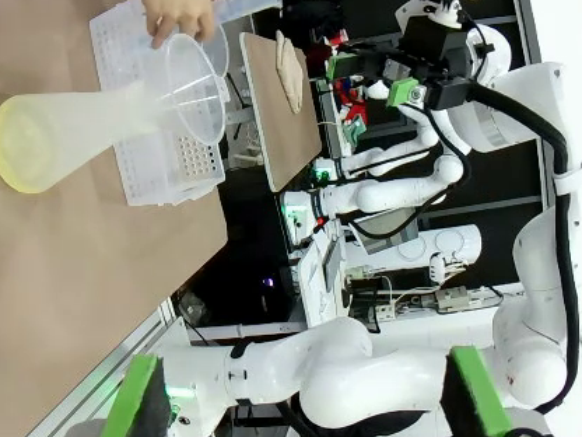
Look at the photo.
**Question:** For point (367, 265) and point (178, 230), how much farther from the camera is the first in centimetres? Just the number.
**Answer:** 216.6

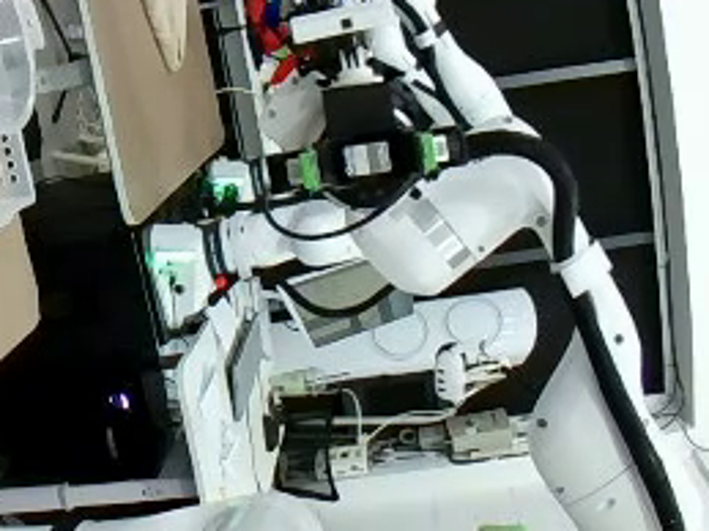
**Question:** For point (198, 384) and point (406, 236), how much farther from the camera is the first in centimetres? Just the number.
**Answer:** 118.6

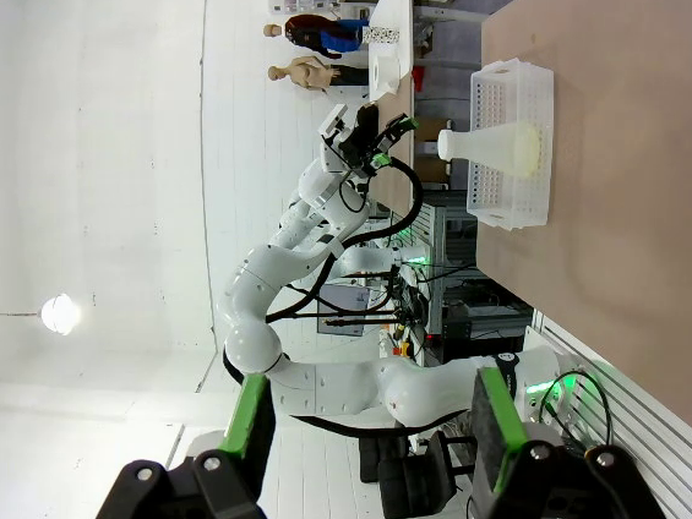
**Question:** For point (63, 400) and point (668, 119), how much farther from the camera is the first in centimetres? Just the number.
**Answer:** 308.6

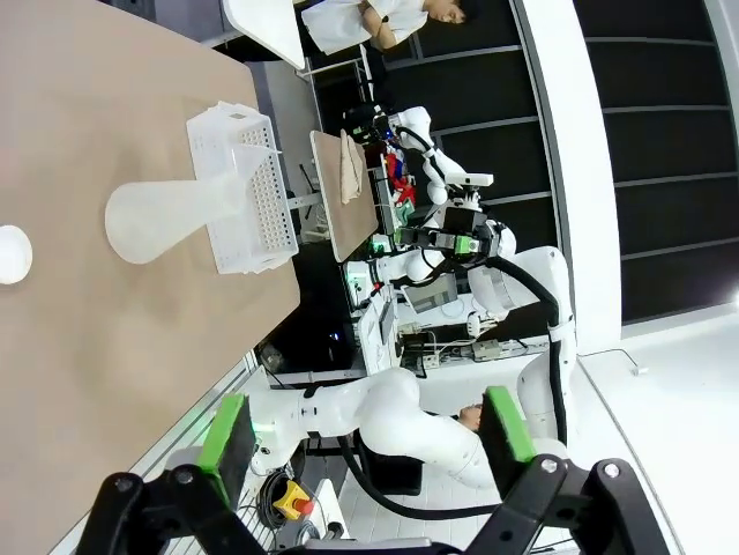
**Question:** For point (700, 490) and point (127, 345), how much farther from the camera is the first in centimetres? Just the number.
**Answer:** 172.3

